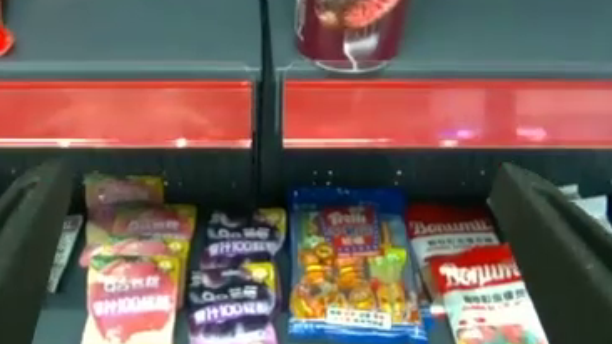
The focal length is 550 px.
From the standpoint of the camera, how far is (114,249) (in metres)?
0.689

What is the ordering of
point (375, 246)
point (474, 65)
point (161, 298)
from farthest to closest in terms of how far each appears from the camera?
point (375, 246) → point (161, 298) → point (474, 65)

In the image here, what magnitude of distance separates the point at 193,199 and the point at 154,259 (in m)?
0.139

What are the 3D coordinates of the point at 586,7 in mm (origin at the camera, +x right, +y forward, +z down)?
(191, 415, -112)

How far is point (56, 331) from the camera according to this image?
63.3 centimetres

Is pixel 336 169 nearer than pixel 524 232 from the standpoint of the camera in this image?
No

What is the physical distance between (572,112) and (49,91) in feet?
1.011

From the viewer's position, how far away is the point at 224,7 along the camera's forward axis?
39.2cm

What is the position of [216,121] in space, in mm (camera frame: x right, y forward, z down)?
(-54, 331, -30)

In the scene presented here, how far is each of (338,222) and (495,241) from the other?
0.206 meters

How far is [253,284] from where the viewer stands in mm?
689

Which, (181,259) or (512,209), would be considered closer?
(512,209)

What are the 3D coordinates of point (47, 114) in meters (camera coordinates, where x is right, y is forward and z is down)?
(-0.155, 0.321, -0.034)

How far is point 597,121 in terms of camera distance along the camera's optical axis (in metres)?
0.351

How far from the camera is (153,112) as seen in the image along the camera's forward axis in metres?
0.327

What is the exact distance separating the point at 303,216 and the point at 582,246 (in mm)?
650

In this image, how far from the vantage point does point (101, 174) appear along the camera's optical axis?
2.519 ft

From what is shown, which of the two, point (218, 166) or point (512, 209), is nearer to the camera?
point (512, 209)

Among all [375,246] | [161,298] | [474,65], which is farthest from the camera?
[375,246]

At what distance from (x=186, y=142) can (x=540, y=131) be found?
0.211 m

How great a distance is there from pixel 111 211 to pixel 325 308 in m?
0.330

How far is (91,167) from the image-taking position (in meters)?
0.764

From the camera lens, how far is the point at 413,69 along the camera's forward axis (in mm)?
337
